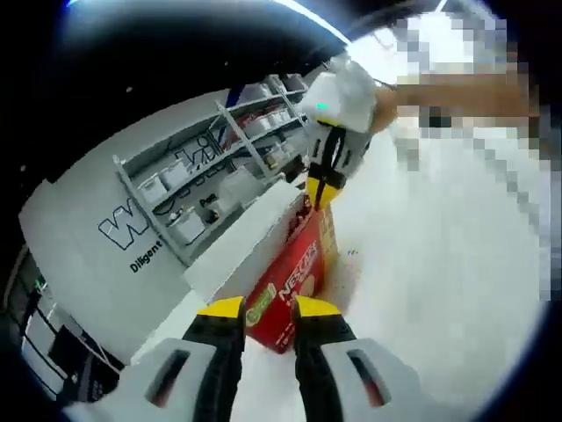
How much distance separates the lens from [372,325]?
7.67 inches

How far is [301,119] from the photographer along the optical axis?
3.167 meters

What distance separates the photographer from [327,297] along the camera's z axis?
0.964ft

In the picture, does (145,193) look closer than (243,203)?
Yes

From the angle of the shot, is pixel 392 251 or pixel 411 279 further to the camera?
pixel 392 251

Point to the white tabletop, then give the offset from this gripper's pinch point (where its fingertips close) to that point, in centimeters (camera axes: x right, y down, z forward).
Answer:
(421, 290), offset (21.2, 5.9, 5.7)

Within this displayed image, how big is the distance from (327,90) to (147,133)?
283.7 centimetres

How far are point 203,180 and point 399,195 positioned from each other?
8.248ft

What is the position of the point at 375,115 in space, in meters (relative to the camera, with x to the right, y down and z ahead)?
(0.122, -0.118, 0.176)

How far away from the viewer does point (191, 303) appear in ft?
1.860

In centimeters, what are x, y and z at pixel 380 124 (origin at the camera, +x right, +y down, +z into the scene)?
(13.4, -11.2, 18.5)

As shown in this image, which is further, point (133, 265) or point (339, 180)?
point (133, 265)

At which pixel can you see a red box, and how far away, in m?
(294,287), 0.249 m

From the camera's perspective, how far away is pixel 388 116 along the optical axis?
0.587 ft

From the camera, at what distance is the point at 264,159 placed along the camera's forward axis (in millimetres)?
2897

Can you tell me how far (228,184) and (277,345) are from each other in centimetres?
199.3

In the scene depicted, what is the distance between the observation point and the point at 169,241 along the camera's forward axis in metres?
1.525

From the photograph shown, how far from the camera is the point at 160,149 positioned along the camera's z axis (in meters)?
1.804

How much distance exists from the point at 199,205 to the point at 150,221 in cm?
72.9
